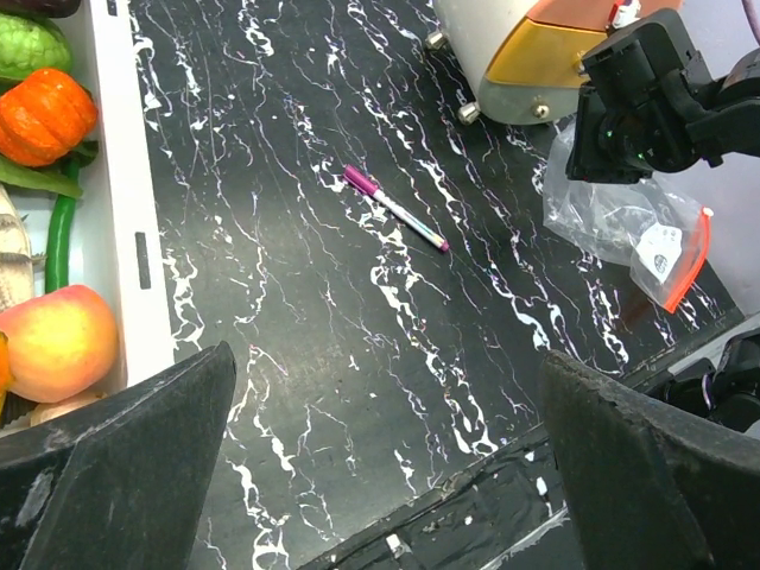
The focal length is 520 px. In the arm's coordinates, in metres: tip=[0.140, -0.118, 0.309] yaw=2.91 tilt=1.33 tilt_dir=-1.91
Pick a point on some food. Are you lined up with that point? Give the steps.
Food: at (58, 327)
Where the gripper would land if lowered vertically: (231, 462)
Gap right in the image ≈ -0.124 m
Gap up in the image ≈ 0.063 m
Image right, in the arm's axes = (cos(yaw), sin(yaw)) = (cos(2.91), sin(2.91)) = (-0.973, 0.230)
Image up, in the arm's axes = (-sin(yaw), cos(yaw)) = (-0.230, -0.973)
Move = gap right × image right + gap up × image up = -0.124 × (-0.973, 0.230) + 0.063 × (-0.230, -0.973) = (0.106, -0.090) m
Goal = tip + move = (0.140, -0.118) + (0.106, -0.090) = (0.246, -0.208) m
Distance to move = √(0.106² + (-0.090)²) = 0.139 m
Lined up (within 0.02 m)? 0.139 ≥ 0.02, so no
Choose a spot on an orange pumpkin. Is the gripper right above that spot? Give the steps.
Orange pumpkin: at (38, 121)
Where the gripper would land if lowered vertically: (231, 462)
Gap right in the image ≈ -0.175 m
Gap up in the image ≈ 0.215 m
Image right, in the arm's axes = (cos(yaw), sin(yaw)) = (cos(2.91), sin(2.91)) = (-0.973, 0.230)
Image up, in the arm's axes = (-sin(yaw), cos(yaw)) = (-0.230, -0.973)
Move = gap right × image right + gap up × image up = -0.175 × (-0.973, 0.230) + 0.215 × (-0.230, -0.973) = (0.121, -0.249) m
Goal = tip + move = (0.140, -0.118) + (0.121, -0.249) = (0.261, -0.367) m
Distance to move = √(0.121² + (-0.249)²) = 0.277 m
Lined up (within 0.02 m)? 0.277 ≥ 0.02, so no
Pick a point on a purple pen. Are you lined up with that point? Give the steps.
Purple pen: at (360, 181)
Where the gripper would land if lowered vertically: (231, 462)
Gap right in the image ≈ 0.096 m
Gap up in the image ≈ 0.295 m
Image right, in the arm's axes = (cos(yaw), sin(yaw)) = (cos(2.91), sin(2.91)) = (-0.973, 0.230)
Image up, in the arm's axes = (-sin(yaw), cos(yaw)) = (-0.230, -0.973)
Move = gap right × image right + gap up × image up = 0.096 × (-0.973, 0.230) + 0.295 × (-0.230, -0.973) = (-0.161, -0.265) m
Goal = tip + move = (0.140, -0.118) + (-0.161, -0.265) = (-0.021, -0.383) m
Distance to move = √((-0.161)² + (-0.265)²) = 0.310 m
Lined up (within 0.02 m)? 0.310 ≥ 0.02, so no
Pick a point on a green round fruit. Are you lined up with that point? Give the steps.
Green round fruit: at (17, 44)
Where the gripper would land if lowered vertically: (231, 462)
Gap right in the image ≈ -0.213 m
Gap up in the image ≈ 0.295 m
Image right, in the arm's axes = (cos(yaw), sin(yaw)) = (cos(2.91), sin(2.91)) = (-0.973, 0.230)
Image up, in the arm's axes = (-sin(yaw), cos(yaw)) = (-0.230, -0.973)
Move = gap right × image right + gap up × image up = -0.213 × (-0.973, 0.230) + 0.295 × (-0.230, -0.973) = (0.139, -0.336) m
Goal = tip + move = (0.140, -0.118) + (0.139, -0.336) = (0.279, -0.454) m
Distance to move = √(0.139² + (-0.336)²) = 0.364 m
Lined up (within 0.02 m)? 0.364 ≥ 0.02, so no
